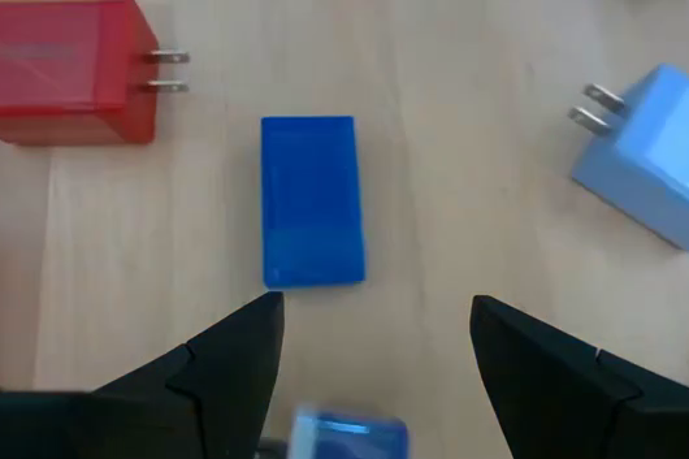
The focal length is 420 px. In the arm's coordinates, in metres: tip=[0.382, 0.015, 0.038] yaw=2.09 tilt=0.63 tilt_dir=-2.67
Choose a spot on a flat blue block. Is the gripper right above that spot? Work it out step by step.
Flat blue block: pixel (312, 199)
Spot straight below the gripper: (361, 325)
Offset right in the image ≈ -0.017 m
Offset up in the image ≈ 0.041 m
Image right, in the arm's axes = (cos(yaw), sin(yaw)) = (cos(2.09), sin(2.09)) = (-0.496, 0.868)
Image up, in the arm's axes = (-sin(yaw), cos(yaw)) = (-0.868, -0.496)
Move = offset right × image right + offset up × image up = -0.017 × (-0.496, 0.868) + 0.041 × (-0.868, -0.496) = (-0.027, -0.035) m
New position = tip + move = (0.382, 0.015) + (-0.027, -0.035) = (0.355, -0.020) m
Length of the move = √((-0.027)² + (-0.035)²) = 0.044 m
Lined up (within 0.02 m)? 0.044 ≥ 0.02, so no
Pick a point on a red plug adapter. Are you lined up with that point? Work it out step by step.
Red plug adapter: pixel (53, 89)
Spot straight below the gripper: (361, 325)
Offset right in the image ≈ -0.106 m
Offset up in the image ≈ 0.077 m
Image right, in the arm's axes = (cos(yaw), sin(yaw)) = (cos(2.09), sin(2.09)) = (-0.496, 0.868)
Image up, in the arm's axes = (-sin(yaw), cos(yaw)) = (-0.868, -0.496)
Move = offset right × image right + offset up × image up = -0.106 × (-0.496, 0.868) + 0.077 × (-0.868, -0.496) = (-0.014, -0.130) m
New position = tip + move = (0.382, 0.015) + (-0.014, -0.130) = (0.368, -0.115) m
Length of the move = √((-0.014)² + (-0.130)²) = 0.131 m
Lined up (within 0.02 m)? 0.131 ≥ 0.02, so no
